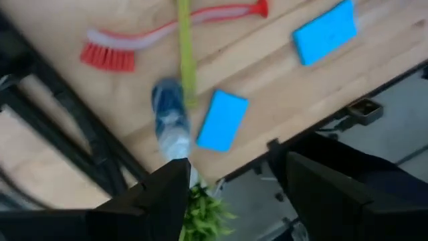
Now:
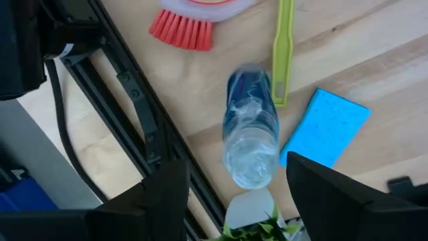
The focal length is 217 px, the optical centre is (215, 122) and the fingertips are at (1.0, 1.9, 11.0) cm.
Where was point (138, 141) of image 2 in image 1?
[77, 149]
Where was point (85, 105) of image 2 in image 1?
[13, 125]
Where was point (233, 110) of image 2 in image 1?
[161, 119]
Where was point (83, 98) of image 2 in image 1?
[11, 119]
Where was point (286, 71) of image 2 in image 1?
[192, 81]
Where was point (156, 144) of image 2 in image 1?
[101, 148]
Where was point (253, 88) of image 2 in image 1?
[170, 101]
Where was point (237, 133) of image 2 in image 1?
[165, 134]
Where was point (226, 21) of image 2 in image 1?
[144, 49]
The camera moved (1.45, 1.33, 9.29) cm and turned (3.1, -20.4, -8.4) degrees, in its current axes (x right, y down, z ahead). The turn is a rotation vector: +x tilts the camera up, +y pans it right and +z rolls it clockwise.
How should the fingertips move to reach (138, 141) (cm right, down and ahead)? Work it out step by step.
In image 1: (77, 149)
Lens distortion: small
With the camera's turn undone = (77, 149) rotated by (-3.1, 20.4, 8.4) degrees = (165, 144)
Shift in x = 165 - 138 = 27 px
Pixels from centre = 165 - 215 = -50 px
Depth = (focal length × move right - pixels from centre × move ahead) / shift = (217 × 1.45 - (-50) × 9.29) / 27 = (314.65 - (-464.5)) / 27 = 779.15 / 27 = 28.9 cm
Right of the camera = (x - centre x) × depth / focal length = (138 - 215) × 28.9 / 217 = -10.3 cm
Down from the camera = (y - centre y) × depth / focal length = (141 - 122) × 28.9 / 217 = 2.5 cm
Offset = (right, down, depth) - fingertips = (-10.3, 2.5, 28.9) - (1.0, 1.9, 11.0) = (-11.3, 0.6, 17.9) cm
If I closed now, would that point be between the fingertips? no
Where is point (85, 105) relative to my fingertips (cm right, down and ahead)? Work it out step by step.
In image 1: (13, 125)
Lens distortion: small
With the camera's turn undone = (13, 125) rotated by (-3.1, 20.4, 8.4) degrees = (125, 116)
Shift in x = 125 - 85 = 40 px
Pixels from centre = 125 - 215 = -90 px
Depth = (focal length × move right - pixels from centre × move ahead) / shift = (217 × 1.45 - (-90) × 9.29) / 40 = (314.65 - (-836.1)) / 40 = 1150.75 / 40 = 28.8 cm
Right of the camera ≈ -17.4 cm
Down from the camera ≈ -2.3 cm
Offset = (right, down, depth) - fingertips = (-17.4, -2.3, 28.8) - (1.0, 1.9, 11.0) = (-18.4, -4.2, 17.8) cm
If I closed now, would that point be between the fingertips? no
